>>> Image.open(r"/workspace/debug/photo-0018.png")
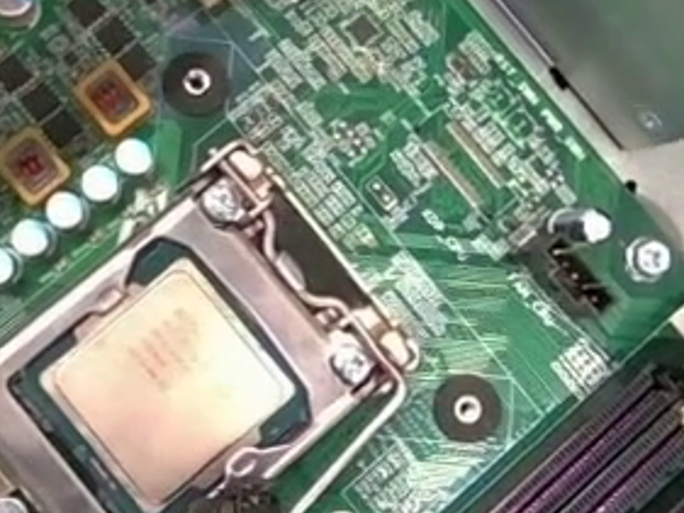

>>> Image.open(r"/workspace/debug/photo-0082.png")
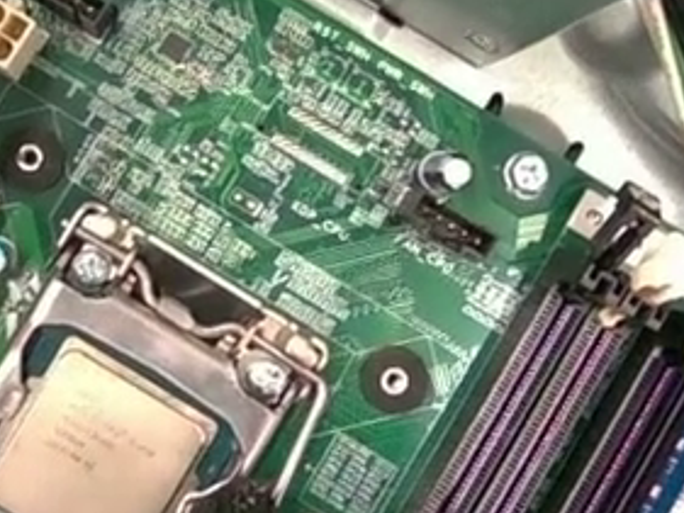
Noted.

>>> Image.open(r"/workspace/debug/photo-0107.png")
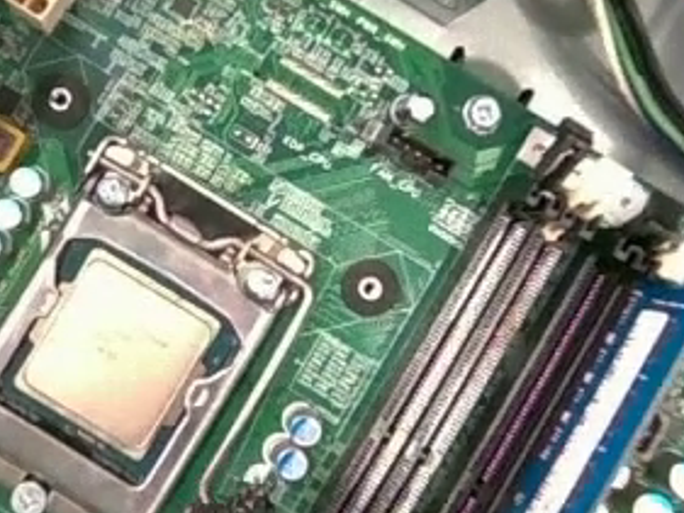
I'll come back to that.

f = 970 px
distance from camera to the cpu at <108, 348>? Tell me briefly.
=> Depth: 19.3 centimetres.
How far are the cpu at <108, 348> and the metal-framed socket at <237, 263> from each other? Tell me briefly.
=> Just about 3.2 centimetres.
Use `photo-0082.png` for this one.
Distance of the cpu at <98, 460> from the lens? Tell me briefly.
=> Depth: 16.4 centimetres.
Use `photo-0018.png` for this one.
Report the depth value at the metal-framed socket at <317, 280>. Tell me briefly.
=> It's roughly 17.4 centimetres from the lens.
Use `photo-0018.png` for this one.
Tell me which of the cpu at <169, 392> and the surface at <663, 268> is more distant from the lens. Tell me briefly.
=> The surface at <663, 268> is the farther one.
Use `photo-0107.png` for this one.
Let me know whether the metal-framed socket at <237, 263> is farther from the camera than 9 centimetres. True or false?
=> true
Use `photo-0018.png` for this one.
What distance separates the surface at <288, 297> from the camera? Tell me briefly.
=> Looks like 17.1 centimetres.
